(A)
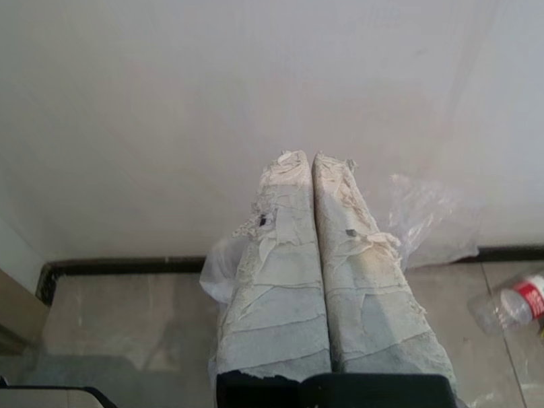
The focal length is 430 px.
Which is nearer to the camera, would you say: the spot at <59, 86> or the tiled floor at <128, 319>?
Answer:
The spot at <59, 86>.
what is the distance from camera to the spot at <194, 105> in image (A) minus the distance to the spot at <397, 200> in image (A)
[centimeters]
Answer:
Just about -17.5 cm.
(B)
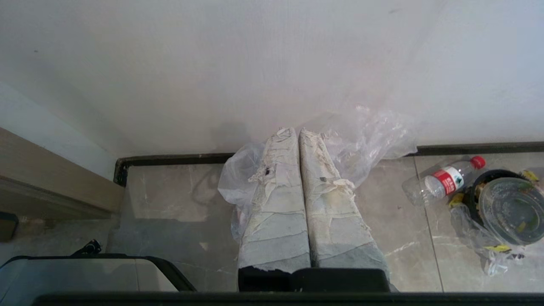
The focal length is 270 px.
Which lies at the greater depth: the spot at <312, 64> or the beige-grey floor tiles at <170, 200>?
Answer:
The beige-grey floor tiles at <170, 200> are more distant.
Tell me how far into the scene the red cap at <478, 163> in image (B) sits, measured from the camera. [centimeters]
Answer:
It's about 76.2 cm away.
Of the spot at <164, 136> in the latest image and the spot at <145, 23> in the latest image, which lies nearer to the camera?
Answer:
The spot at <145, 23> in the latest image sits closer.
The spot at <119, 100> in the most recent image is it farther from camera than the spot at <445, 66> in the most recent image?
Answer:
Yes
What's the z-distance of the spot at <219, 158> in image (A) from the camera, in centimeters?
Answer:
Close to 60.2 cm.
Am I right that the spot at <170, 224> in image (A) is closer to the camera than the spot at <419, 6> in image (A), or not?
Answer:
No
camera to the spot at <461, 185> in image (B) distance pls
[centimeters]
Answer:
Looks like 73.1 cm.
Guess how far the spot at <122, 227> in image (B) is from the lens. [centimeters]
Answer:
The spot at <122, 227> in image (B) sits about 75.2 cm away.
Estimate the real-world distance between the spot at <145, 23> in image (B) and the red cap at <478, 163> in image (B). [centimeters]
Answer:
Roughly 87.1 cm.
